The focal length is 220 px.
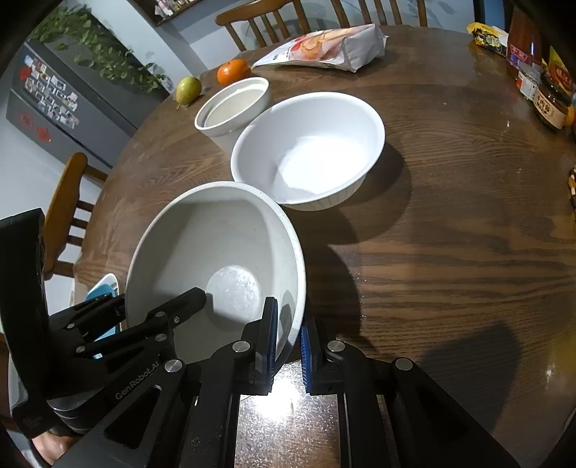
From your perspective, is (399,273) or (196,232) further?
(196,232)

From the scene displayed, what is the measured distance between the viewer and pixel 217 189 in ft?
0.47

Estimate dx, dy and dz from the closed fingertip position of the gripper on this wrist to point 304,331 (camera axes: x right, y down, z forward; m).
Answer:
(0.007, 0.000, -0.039)

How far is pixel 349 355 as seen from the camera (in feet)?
0.23

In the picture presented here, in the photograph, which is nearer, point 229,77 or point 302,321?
point 302,321

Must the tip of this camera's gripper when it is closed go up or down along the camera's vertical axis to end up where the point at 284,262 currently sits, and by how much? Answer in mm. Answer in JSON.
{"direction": "up", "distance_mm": 27}

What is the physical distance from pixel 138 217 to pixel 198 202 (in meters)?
0.20

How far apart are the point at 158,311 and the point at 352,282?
0.437 feet

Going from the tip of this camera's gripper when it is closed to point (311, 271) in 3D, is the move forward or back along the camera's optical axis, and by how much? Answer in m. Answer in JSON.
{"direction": "forward", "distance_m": 0.031}

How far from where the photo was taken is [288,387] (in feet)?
0.44

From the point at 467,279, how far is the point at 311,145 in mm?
173

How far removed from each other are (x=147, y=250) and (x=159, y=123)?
0.45 metres

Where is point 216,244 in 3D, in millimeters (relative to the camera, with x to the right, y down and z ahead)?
(-55, -2, 169)

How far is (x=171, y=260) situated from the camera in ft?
0.55

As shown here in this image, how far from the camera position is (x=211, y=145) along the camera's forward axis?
268mm

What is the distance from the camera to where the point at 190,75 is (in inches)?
37.63

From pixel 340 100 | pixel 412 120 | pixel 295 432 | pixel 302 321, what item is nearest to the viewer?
pixel 302 321

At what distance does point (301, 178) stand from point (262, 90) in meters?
0.11

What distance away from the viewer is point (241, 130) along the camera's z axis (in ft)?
0.58

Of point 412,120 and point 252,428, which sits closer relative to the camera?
point 252,428

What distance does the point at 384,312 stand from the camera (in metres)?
0.13

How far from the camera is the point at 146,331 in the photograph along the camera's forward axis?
0.340 ft

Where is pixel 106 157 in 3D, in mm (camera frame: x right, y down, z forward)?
(-1176, -586, 1010)

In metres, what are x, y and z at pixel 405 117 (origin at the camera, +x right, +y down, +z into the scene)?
(0.122, -0.132, 0.175)

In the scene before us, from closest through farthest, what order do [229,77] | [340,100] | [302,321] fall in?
[302,321], [340,100], [229,77]

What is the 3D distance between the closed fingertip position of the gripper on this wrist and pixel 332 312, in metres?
0.04

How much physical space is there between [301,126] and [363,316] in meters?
0.17
